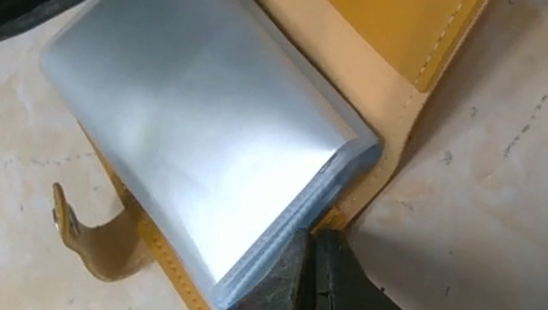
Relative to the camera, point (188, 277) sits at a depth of 186 millimetres.
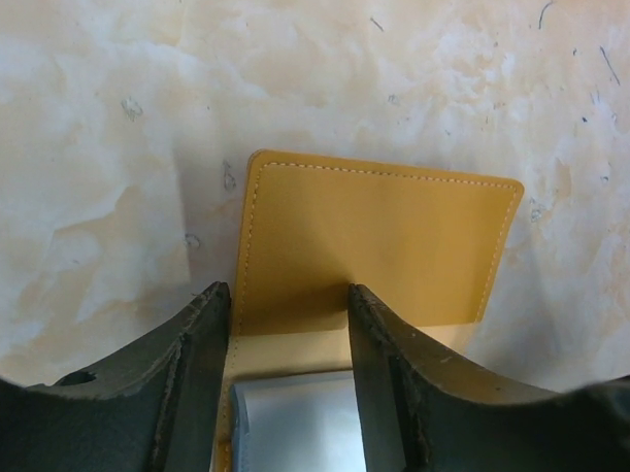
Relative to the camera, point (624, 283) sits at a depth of 255 millimetres.
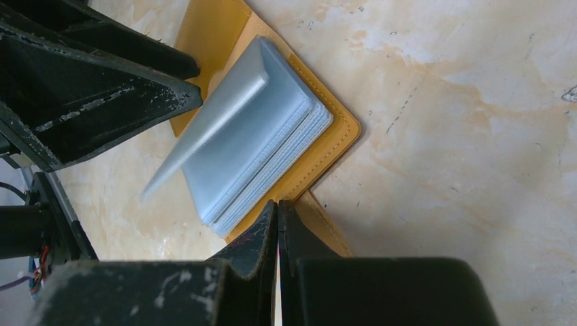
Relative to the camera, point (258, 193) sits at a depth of 152 millimetres.
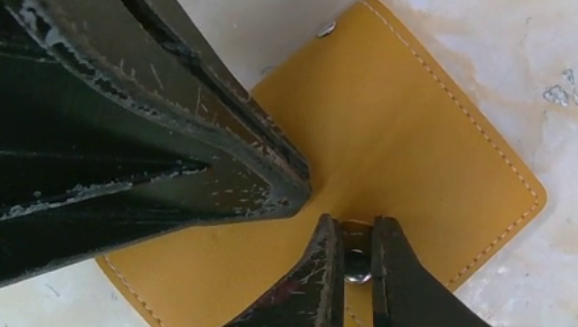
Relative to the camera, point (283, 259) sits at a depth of 167 millimetres.
